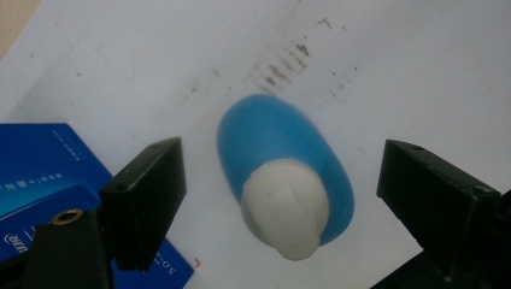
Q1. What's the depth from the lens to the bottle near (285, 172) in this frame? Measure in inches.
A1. 3.8 in

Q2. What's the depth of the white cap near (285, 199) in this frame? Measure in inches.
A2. 3.5 in

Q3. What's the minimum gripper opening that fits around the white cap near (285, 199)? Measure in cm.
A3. 3.2 cm

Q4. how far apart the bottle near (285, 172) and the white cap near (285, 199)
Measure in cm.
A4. 1.0 cm

